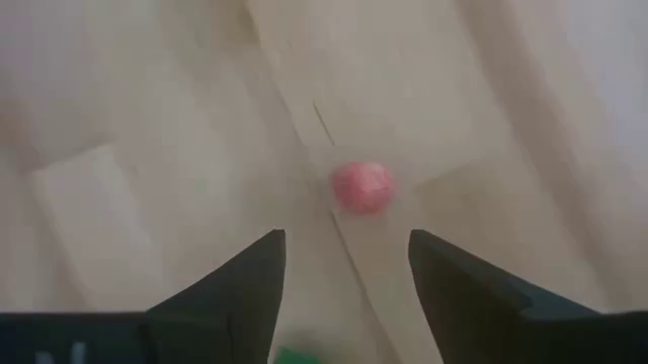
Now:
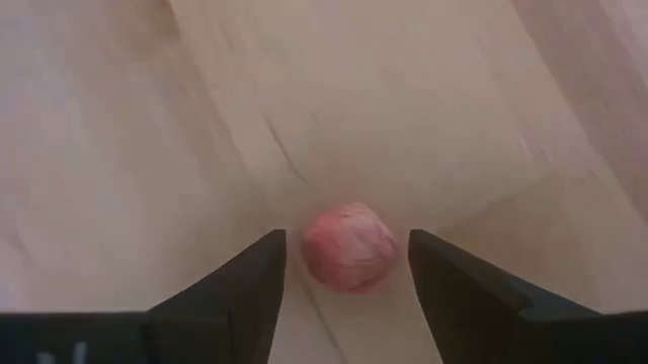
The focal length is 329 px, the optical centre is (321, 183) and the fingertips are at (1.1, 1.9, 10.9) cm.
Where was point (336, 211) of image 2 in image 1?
[356, 162]
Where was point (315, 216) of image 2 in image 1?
[340, 167]
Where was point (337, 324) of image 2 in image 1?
[351, 236]
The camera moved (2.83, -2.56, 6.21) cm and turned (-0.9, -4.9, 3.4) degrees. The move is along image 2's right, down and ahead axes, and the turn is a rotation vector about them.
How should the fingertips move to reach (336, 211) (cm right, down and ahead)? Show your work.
Match in image 1: (356, 162)
Lens distortion: small
Without the rotation = (356, 162) rotated by (0.9, 4.9, -3.4) degrees = (383, 154)
Parallax in y = 154 − 211 = -57 px
Pixels from centre = 154 − 183 = -29 px
Depth = (focal length × move down − pixels from centre × move ahead) / parallax = (329 × (-2.56) − (-29) × 6.21) / (-57) = (-842.24 − (-180.09)) / (-57) = -662.15 / (-57) = 11.6 cm
Right of the camera = (x − centre x) × depth / focal length = (336 − 321) × 11.6 / 329 = 0.5 cm
Down from the camera = (y − centre y) × depth / focal length = (211 − 183) × 11.6 / 329 = 1.0 cm
From the fingertips = (right, down, depth) − fingertips = (0.5, 1.0, 11.6) − (1.1, 1.9, 10.9) = (-0.6, -0.9, 0.7) cm
If I closed now, would that point be between the fingertips? maybe
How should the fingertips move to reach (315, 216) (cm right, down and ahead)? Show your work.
Match in image 1: (340, 167)
Lens distortion: small
Without the rotation = (340, 167) rotated by (0.9, 4.9, -3.4) degrees = (367, 160)
Parallax in y = 160 − 216 = -56 px
Pixels from centre = 160 − 183 = -23 px
Depth = (focal length × move down − pixels from centre × move ahead) / parallax = (329 × (-2.56) − (-23) × 6.21) / (-56) = (-842.24 − (-142.83)) / (-56) = -699.41 / (-56) = 12.5 cm
Right of the camera = (x − centre x) × depth / focal length = (315 − 321) × 12.5 / 329 = -0.2 cm
Down from the camera = (y − centre y) × depth / focal length = (216 − 183) × 12.5 / 329 = 1.3 cm
From the fingertips = (right, down, depth) − fingertips = (-0.2, 1.3, 12.5) − (1.1, 1.9, 10.9) = (-1.3, -0.6, 1.6) cm
If I closed now, would that point be between the fingertips? no
